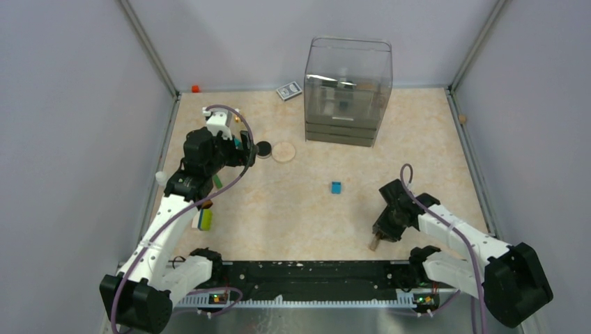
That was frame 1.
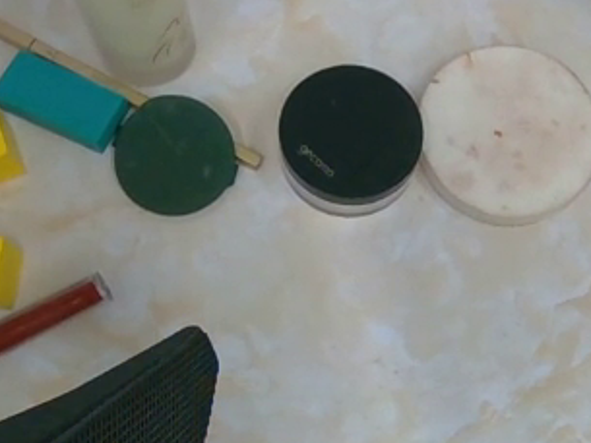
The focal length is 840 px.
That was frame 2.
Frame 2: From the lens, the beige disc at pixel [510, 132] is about 377mm away.
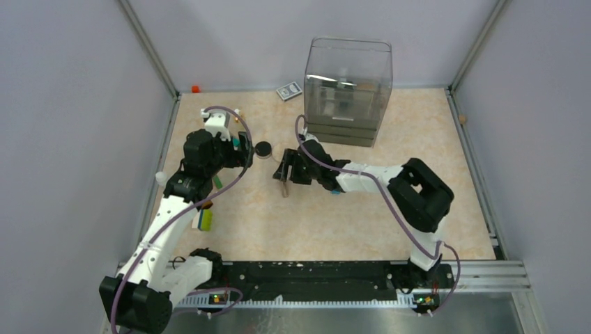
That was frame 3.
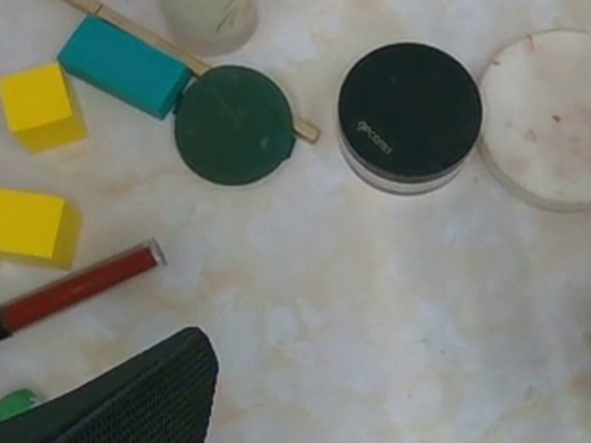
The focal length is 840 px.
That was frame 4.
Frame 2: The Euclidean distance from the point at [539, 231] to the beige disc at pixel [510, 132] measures 48mm.
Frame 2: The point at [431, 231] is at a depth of 378mm.
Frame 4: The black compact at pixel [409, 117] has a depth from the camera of 355mm.
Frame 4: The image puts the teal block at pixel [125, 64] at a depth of 382mm.
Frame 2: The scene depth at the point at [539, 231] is 377mm.
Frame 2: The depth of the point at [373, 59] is 403mm.
